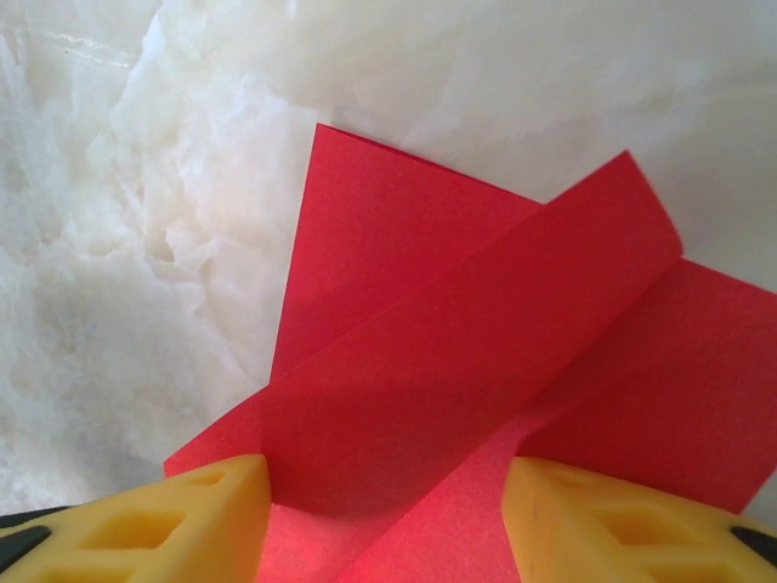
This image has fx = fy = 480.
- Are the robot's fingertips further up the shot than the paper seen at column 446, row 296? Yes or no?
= No.
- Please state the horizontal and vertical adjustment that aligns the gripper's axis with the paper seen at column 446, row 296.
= Right 0.9 cm, up 3.6 cm.
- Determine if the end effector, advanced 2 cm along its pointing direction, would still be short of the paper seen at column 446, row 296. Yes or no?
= No.
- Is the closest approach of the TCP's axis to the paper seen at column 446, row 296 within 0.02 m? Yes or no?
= No.
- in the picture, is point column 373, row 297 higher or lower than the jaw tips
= Higher.
